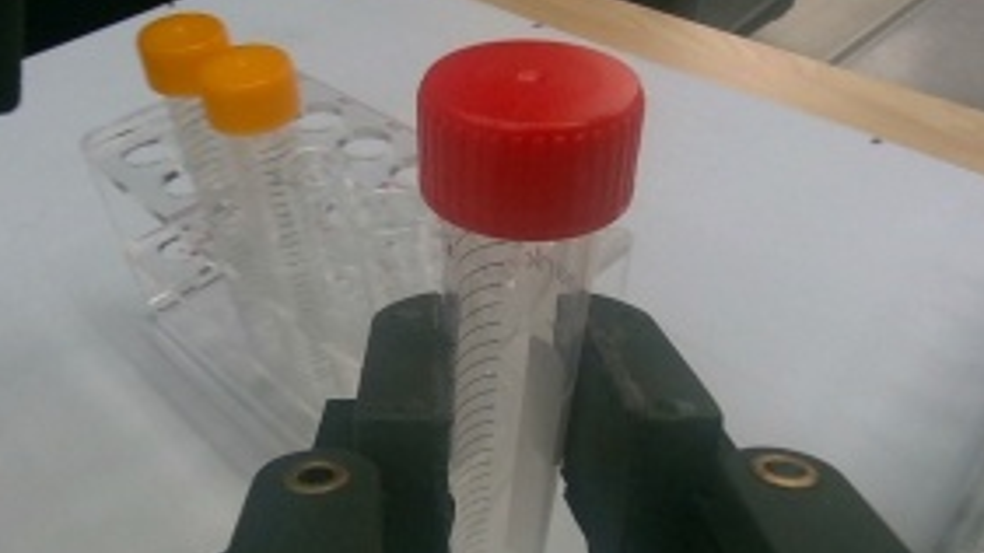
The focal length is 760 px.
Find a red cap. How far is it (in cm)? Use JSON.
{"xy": [530, 103], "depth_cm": 6.3}
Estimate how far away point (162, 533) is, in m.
0.225
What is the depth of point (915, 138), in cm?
39.1
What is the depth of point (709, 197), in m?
0.328
